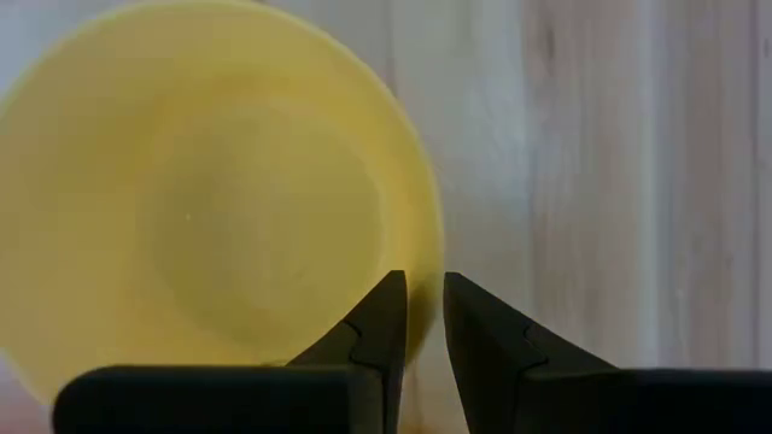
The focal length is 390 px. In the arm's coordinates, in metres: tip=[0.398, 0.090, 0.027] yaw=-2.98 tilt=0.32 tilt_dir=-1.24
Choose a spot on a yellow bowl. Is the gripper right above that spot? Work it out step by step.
Yellow bowl: pixel (218, 194)
Where the gripper would land: (425, 267)
Gap right in the image ≈ -0.074 m
Gap up in the image ≈ 0.025 m
Image right, in the arm's axes = (cos(yaw), sin(yaw)) = (cos(-2.98), sin(-2.98)) = (-0.987, -0.161)
Image up, in the arm's axes = (-sin(yaw), cos(yaw)) = (0.161, -0.987)
Move = gap right * image right + gap up * image up = -0.074 * (-0.987, -0.161) + 0.025 * (0.161, -0.987) = (0.077, -0.013) m
Goal = tip + move = (0.398, 0.090) + (0.077, -0.013) = (0.475, 0.077) m
Length of the move = sqrt(0.077^2 + (-0.013)^2) = 0.078 m
Lined up (within 0.02 m)? 0.078 >= 0.02, so no
